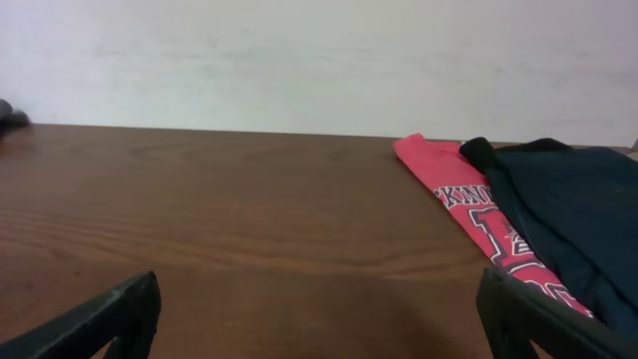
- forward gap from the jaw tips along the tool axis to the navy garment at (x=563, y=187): 28.0 cm
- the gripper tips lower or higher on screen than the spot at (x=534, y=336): higher
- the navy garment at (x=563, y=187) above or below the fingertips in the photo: above
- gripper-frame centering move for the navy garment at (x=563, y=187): 29.9 cm to the right / 10.1 cm down
